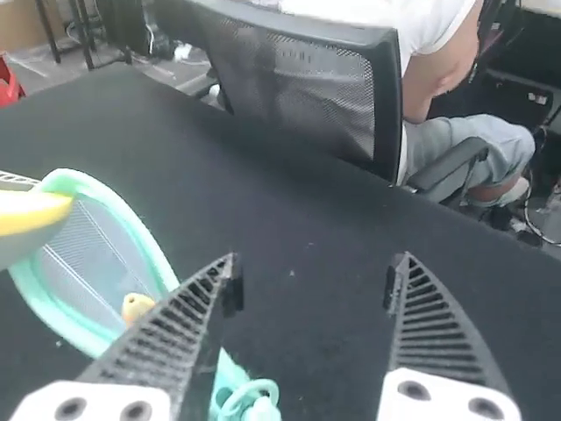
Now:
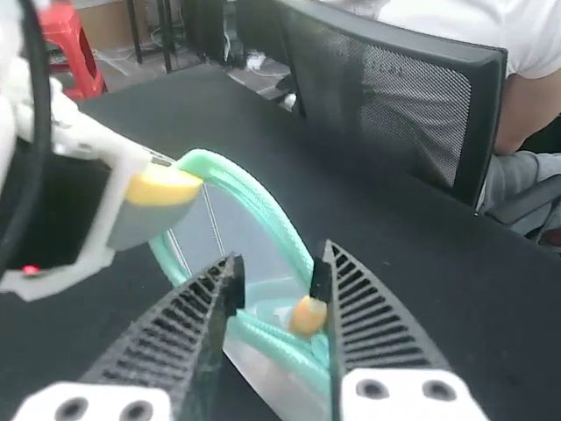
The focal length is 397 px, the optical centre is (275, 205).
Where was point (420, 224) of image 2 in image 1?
[339, 200]
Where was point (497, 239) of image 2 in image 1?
[407, 205]
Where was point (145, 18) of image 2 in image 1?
[58, 14]
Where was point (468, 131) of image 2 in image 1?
[375, 107]
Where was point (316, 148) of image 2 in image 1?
[239, 139]
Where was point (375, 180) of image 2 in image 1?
[296, 163]
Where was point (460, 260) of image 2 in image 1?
[375, 228]
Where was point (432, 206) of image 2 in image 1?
[349, 181]
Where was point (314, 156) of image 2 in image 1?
[237, 147]
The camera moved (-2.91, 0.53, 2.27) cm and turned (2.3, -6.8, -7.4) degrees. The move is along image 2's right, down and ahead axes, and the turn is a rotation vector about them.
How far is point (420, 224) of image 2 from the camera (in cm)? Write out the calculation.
In image 1: (339, 200)
Lens distortion: small
With the camera's turn undone = (339, 200) rotated by (-2.3, 6.8, 7.4) degrees = (388, 228)
Shift in x = 388 - 420 = -32 px
Pixels from centre = 388 - 275 = 113 px
Depth = (focal length · move right - pixels from centre · move ahead) / shift = (397 · (-2.91) - 113 · 2.27) / (-32) = (-1155.27 - 256.51) / (-32) = -1411.78 / (-32) = 44.1 cm
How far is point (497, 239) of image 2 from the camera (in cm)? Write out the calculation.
In image 1: (407, 205)
Lens distortion: small
With the camera's turn undone = (407, 205) rotated by (-2.3, 6.8, 7.4) degrees = (460, 242)
Shift in x = 460 - 497 = -37 px
Pixels from centre = 460 - 275 = 185 px
Depth = (focal length · move right - pixels from centre · move ahead) / shift = (397 · (-2.91) - 185 · 2.27) / (-37) = (-1155.27 - 419.95) / (-37) = -1575.22 / (-37) = 42.6 cm
